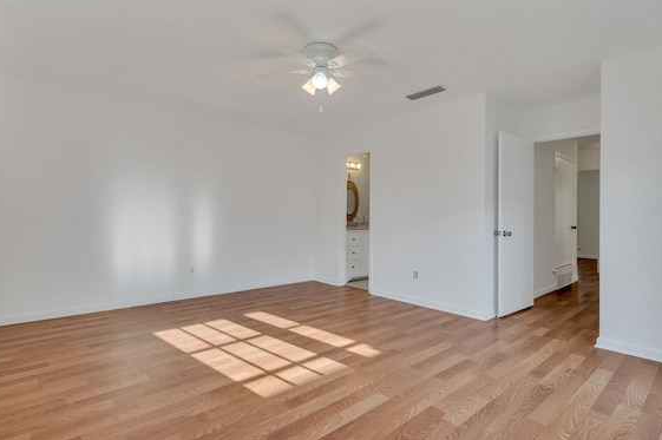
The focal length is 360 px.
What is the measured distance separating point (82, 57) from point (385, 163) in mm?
3507

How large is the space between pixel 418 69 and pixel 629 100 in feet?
5.85

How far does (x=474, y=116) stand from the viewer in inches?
159

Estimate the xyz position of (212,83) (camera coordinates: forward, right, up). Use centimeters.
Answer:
(380, -121, 141)

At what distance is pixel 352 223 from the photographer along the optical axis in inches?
268

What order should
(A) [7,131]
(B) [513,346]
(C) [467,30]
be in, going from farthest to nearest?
(A) [7,131] → (B) [513,346] → (C) [467,30]

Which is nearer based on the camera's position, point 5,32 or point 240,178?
point 5,32

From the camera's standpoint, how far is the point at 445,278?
435 cm

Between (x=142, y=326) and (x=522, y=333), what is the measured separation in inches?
151

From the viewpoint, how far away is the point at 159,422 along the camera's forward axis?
6.69 feet

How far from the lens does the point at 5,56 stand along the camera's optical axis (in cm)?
329

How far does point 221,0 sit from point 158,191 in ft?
10.0

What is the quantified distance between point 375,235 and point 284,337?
2271 mm

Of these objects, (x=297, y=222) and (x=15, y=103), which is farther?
(x=297, y=222)

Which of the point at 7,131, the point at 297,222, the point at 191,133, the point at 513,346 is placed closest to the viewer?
the point at 513,346

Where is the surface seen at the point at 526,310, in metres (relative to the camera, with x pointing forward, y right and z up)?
(4.33, 2.40, -1.11)

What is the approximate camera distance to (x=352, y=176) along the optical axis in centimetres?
734

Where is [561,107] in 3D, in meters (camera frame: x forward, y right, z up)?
(4.19, 2.73, 1.33)

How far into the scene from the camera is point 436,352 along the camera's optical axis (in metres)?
3.03

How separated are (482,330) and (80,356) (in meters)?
3.58

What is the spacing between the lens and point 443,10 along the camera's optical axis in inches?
92.9

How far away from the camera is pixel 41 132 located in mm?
3992

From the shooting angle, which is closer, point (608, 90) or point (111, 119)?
point (608, 90)
